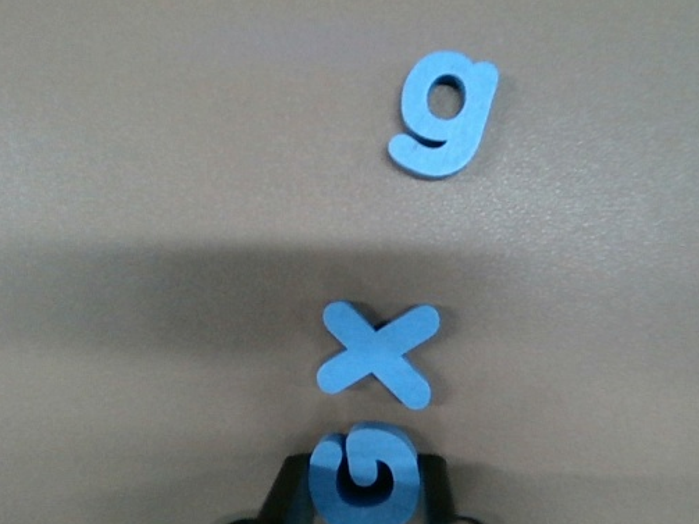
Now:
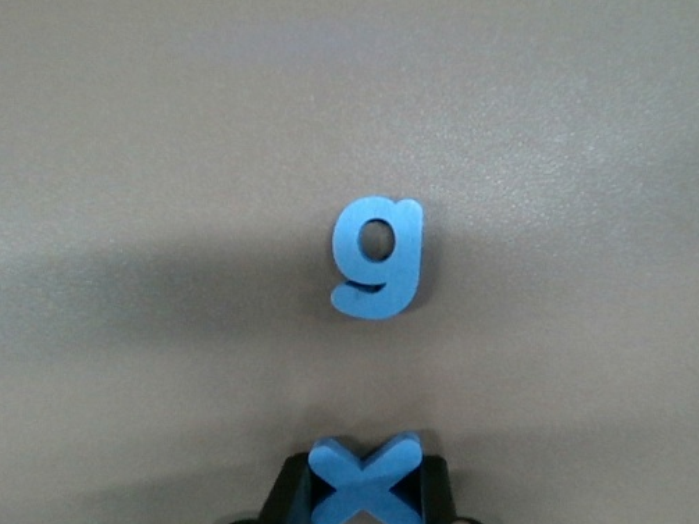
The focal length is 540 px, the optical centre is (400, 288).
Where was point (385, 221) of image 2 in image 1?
[458, 83]
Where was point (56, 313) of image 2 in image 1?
[110, 109]
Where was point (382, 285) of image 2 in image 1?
[443, 142]
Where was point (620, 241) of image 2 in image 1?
[682, 156]
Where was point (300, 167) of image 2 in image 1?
[385, 15]
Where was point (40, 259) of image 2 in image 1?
[108, 52]
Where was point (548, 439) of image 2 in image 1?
[569, 342]
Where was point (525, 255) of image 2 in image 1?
[586, 149]
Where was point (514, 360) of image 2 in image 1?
[553, 253]
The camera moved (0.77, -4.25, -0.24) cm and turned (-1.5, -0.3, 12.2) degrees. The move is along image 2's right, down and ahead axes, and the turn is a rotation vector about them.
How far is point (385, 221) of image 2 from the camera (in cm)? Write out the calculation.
In image 1: (458, 83)
Lens distortion: small
With the camera's turn undone = (458, 83) rotated by (1.5, 0.3, -12.2) degrees = (415, 59)
Shift in y = 59 - 221 = -162 px
Pixels from centre = 59 - 288 = -229 px
Depth = (focal length · move down - pixels from centre · move ahead) / shift = (540 · (-4.25) - (-229) · (-0.24)) / (-162) = (-2295 - 54.96) / (-162) = -2349.96 / (-162) = 14.5 cm
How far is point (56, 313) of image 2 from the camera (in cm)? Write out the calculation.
In image 1: (110, 109)
Lens distortion: small
With the camera's turn undone = (110, 109) rotated by (1.5, 0.3, -12.2) degrees = (79, 159)
Shift in y = 159 - 313 = -154 px
Pixels from centre = 159 - 288 = -129 px
Depth = (focal length · move down - pixels from centre · move ahead) / shift = (540 · (-4.25) - (-129) · (-0.24)) / (-154) = (-2295 - 30.96) / (-154) = -2325.96 / (-154) = 15.1 cm
